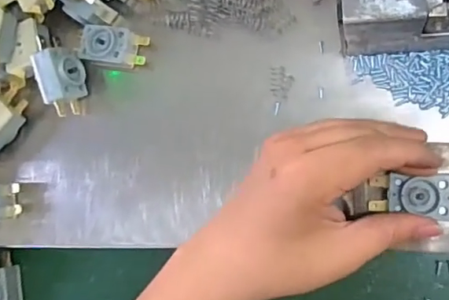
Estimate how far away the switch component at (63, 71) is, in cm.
35.5
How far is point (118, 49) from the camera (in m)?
0.350
